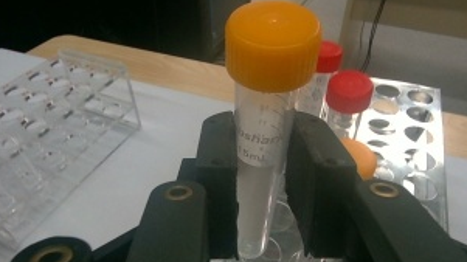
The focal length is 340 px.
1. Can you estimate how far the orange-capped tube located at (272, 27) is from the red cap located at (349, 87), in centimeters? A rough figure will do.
About 10 cm
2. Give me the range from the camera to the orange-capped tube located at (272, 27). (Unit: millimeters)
About 63 mm
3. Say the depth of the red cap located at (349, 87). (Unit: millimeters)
About 156 mm
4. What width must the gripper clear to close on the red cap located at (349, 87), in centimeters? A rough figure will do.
About 2 cm
